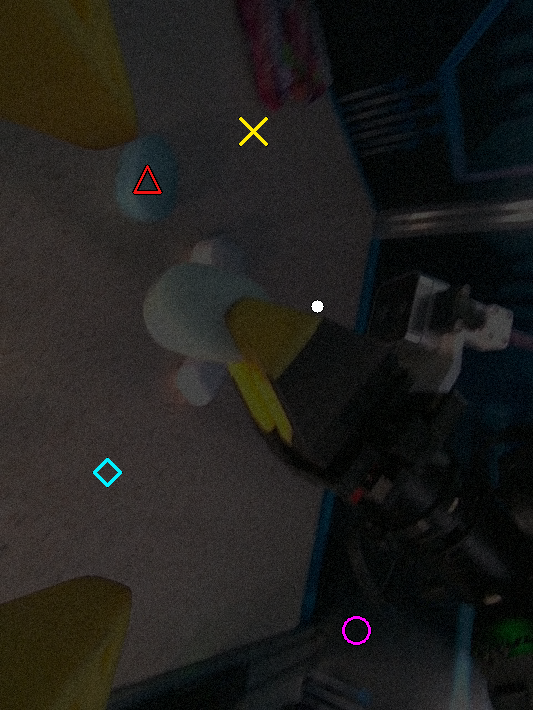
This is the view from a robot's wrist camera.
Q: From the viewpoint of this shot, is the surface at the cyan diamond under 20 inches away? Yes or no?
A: yes
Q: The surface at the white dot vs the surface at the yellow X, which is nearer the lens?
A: The surface at the yellow X is closer to the camera.
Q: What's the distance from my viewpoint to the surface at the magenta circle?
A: It's about 24.9 inches away.
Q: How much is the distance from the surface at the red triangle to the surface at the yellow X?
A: That's roughly 8.0 inches.
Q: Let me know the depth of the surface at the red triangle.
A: 11.4 inches from the camera.
